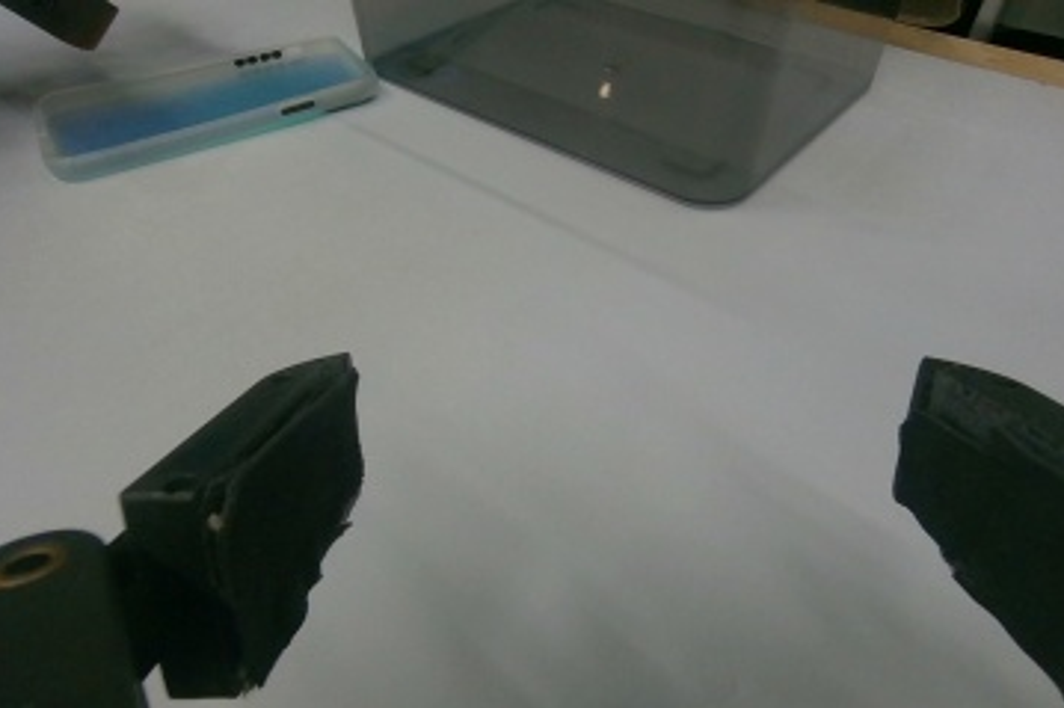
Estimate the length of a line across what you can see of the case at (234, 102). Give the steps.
Real size ~ 15.4 cm
Endpoints: (41, 141), (375, 74)
Apparent size = sqrt((375 - 41)**2 + (141 - 74)**2) = 341 px
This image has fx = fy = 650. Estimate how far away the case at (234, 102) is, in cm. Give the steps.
Distance from the camera = focal length * real size / apparent size = 650 * 15.4 / 341 = 29.4 cm
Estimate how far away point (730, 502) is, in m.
0.166
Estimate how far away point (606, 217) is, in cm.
25.0
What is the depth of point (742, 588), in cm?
15.1
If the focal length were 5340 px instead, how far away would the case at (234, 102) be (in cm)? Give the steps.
Distance from the camera = focal length * real size / apparent size = 5340 * 15.4 / 341 = 241.2 cm
